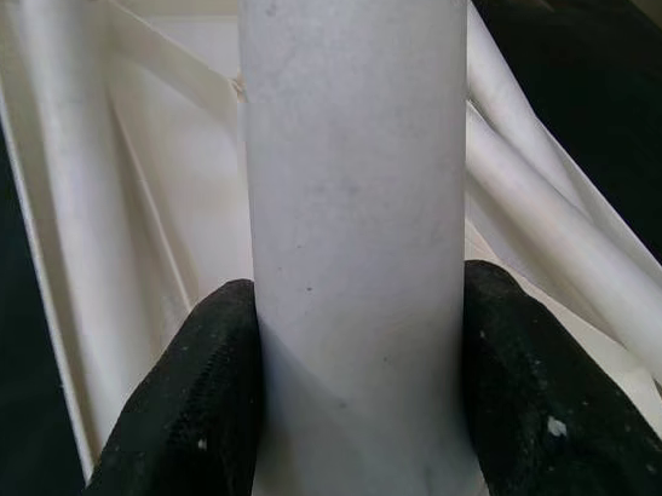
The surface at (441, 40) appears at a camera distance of 68 mm.
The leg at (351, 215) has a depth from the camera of 67 mm.
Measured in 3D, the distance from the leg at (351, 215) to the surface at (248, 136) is 21 mm.
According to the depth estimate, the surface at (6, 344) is 198 mm from the camera.
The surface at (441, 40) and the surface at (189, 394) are 58 mm apart.
